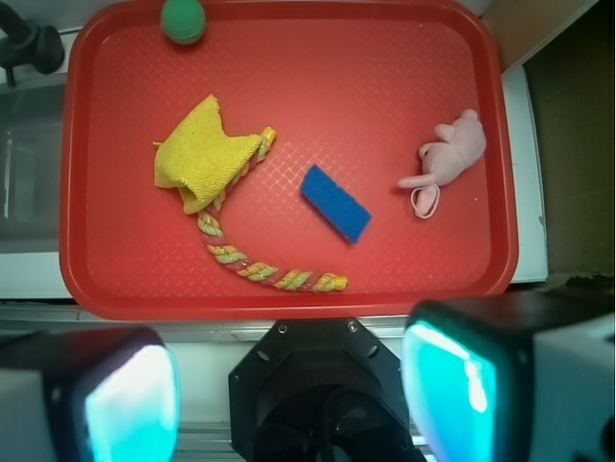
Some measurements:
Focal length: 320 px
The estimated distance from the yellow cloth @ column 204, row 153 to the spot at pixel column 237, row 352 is 17.2 centimetres.
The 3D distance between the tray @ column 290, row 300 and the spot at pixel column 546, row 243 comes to 25.6 centimetres.
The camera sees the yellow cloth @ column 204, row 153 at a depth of 25.1 centimetres.
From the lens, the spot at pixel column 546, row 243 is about 29.5 centimetres away.
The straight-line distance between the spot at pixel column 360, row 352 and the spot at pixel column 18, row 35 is 41.3 centimetres.
